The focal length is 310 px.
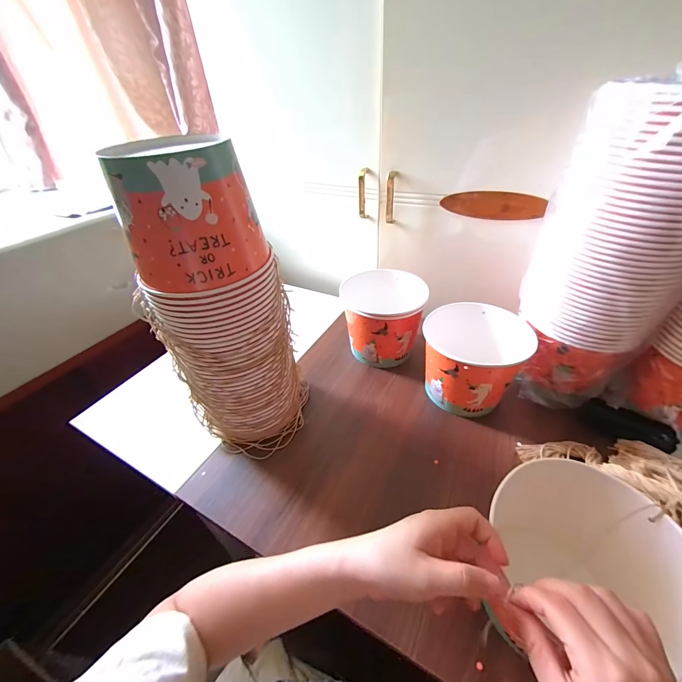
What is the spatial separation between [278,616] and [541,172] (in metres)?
0.79

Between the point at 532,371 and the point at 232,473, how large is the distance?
51.1cm

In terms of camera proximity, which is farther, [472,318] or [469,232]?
[469,232]

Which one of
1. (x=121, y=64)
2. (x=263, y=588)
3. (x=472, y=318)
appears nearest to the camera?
(x=263, y=588)

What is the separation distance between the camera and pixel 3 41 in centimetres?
103.5

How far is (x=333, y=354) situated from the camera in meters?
0.68

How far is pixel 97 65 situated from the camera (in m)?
1.25

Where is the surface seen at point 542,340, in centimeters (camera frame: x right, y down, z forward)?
(32.0, -0.1, 49.8)

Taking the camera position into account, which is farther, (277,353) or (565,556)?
(277,353)

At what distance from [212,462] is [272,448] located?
9.4cm

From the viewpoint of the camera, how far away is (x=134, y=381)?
25.55 inches

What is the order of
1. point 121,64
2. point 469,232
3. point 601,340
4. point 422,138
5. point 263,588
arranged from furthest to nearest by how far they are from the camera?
1. point 121,64
2. point 469,232
3. point 422,138
4. point 601,340
5. point 263,588

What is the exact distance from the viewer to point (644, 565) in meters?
0.28

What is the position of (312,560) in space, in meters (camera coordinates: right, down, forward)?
(-0.024, 0.185, 0.265)

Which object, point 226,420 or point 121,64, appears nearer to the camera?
point 226,420

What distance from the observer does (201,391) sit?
1.516 feet

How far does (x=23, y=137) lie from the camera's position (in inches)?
47.17

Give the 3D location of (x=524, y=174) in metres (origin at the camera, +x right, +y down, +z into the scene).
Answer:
(0.365, -0.331, 0.623)

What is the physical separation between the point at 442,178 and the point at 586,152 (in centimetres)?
31.8

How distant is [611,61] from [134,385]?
3.304ft

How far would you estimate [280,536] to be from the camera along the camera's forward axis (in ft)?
1.34

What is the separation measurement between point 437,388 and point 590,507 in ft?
0.82

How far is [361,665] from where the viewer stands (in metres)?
0.62
